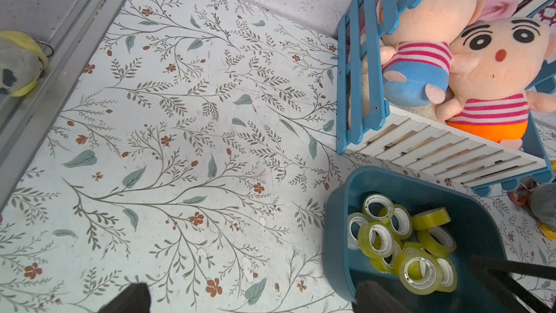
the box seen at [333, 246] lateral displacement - right 93 millimeters
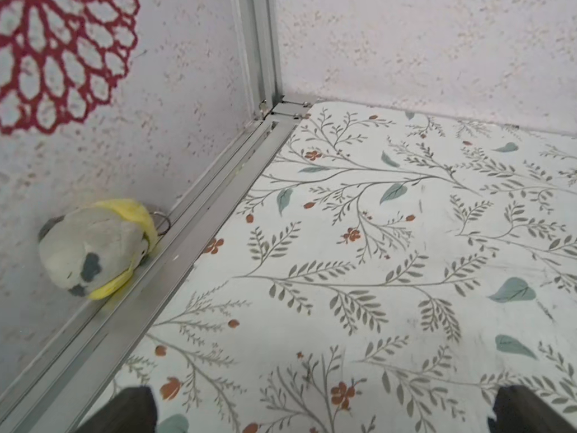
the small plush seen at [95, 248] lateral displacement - left 161 millimeters
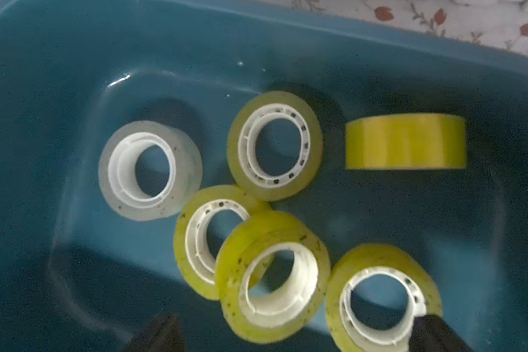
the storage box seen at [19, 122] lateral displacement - left 128 millimeters
